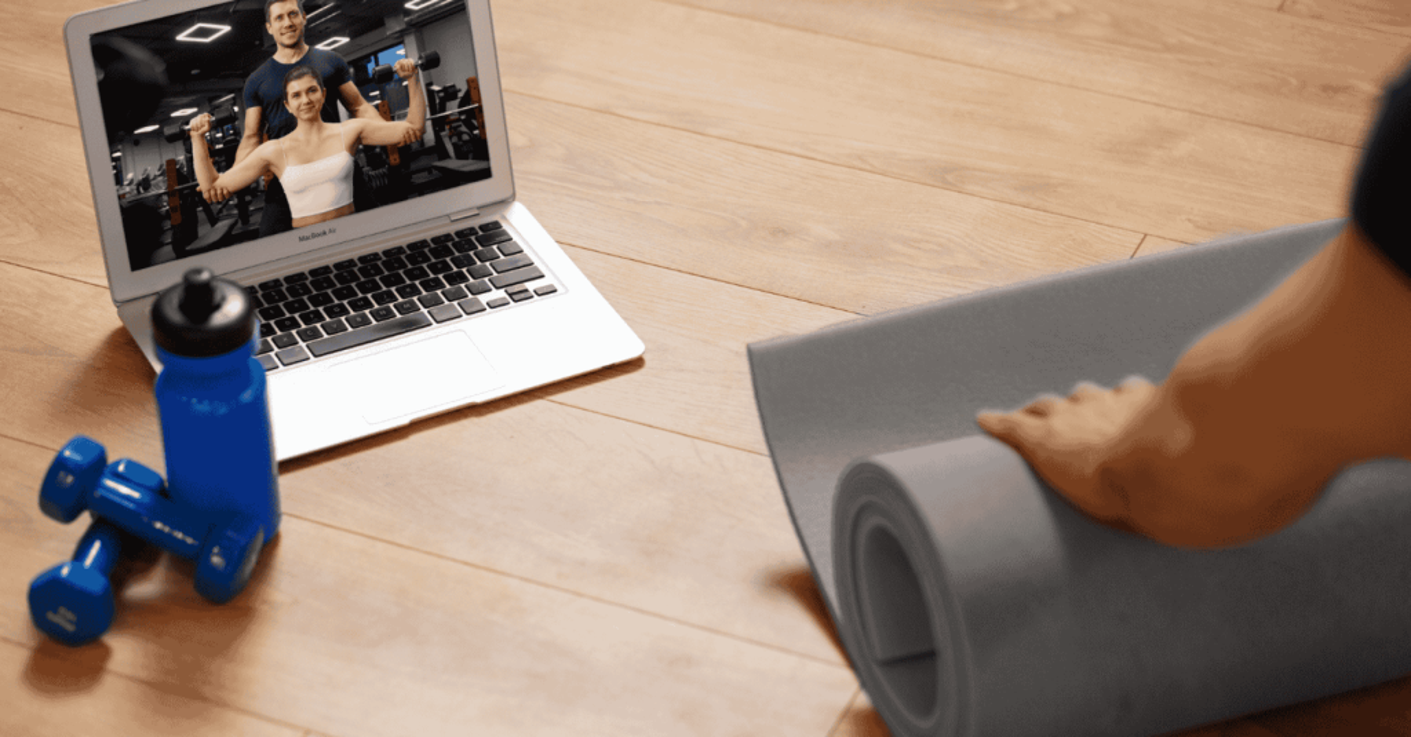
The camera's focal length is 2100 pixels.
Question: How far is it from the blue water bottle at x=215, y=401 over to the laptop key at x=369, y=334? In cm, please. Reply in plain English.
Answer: In the real scene, the blue water bottle at x=215, y=401 and the laptop key at x=369, y=334 are separated by 24.0 centimeters, point to point.

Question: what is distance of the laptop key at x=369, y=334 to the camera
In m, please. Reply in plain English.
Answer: The camera sees the laptop key at x=369, y=334 at a depth of 1.580 meters.

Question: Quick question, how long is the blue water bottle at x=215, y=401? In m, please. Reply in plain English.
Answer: The physical length of the blue water bottle at x=215, y=401 comes to roughly 0.178 meters.

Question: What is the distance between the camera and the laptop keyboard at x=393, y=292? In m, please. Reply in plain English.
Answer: Relative to the camera, the laptop keyboard at x=393, y=292 sits at a depth of 1.616 meters.

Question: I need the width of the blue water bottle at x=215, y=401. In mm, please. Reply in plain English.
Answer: The blue water bottle at x=215, y=401 is approximately 70 millimeters in width.

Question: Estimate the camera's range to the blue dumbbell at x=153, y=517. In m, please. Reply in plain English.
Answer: From the viewpoint of this photo, the blue dumbbell at x=153, y=517 is 1.397 meters away.

